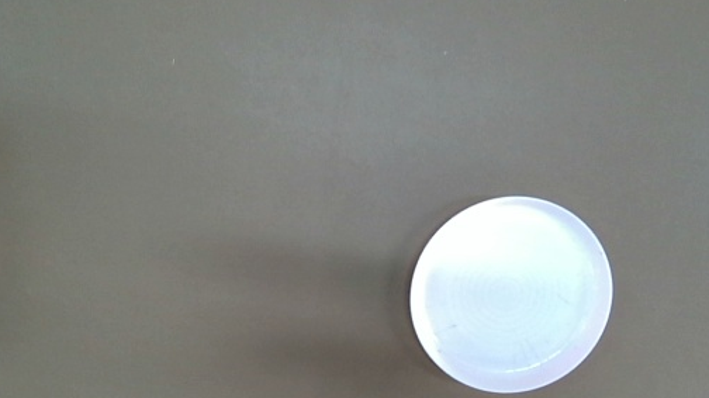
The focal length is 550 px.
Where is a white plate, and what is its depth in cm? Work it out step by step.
Pixel: (511, 297)
Opposite edges: (411, 294), (611, 294)
Size in pixels = 611 − 411 = 200 px
Real size ≈ 18.6 cm
Depth = focal length × real size / size in pixels = 550 × 18.6 / 200 = 51.1 cm
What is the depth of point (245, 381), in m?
0.541
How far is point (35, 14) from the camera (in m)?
0.477
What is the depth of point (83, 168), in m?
0.503
